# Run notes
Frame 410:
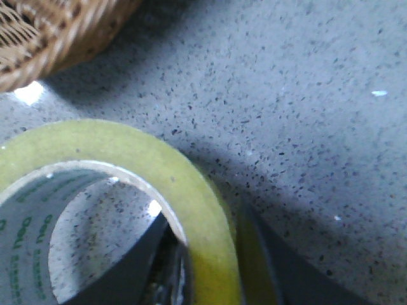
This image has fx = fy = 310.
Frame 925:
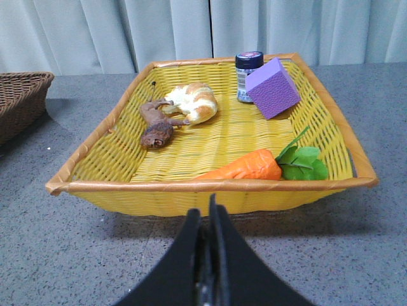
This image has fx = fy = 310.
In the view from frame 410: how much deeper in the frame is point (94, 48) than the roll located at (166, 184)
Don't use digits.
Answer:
three inches
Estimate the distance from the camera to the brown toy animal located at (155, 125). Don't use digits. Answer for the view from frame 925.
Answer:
eighteen inches
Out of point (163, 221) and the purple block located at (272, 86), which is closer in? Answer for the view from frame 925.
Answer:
point (163, 221)
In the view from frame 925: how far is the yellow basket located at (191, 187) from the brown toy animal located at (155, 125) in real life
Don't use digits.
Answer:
eight inches
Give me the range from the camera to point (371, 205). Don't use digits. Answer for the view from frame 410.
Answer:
six inches
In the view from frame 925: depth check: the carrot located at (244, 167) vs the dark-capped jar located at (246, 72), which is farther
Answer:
the dark-capped jar
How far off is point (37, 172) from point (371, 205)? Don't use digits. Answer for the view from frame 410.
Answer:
six inches
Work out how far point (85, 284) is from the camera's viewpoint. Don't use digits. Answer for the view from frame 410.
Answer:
seven inches
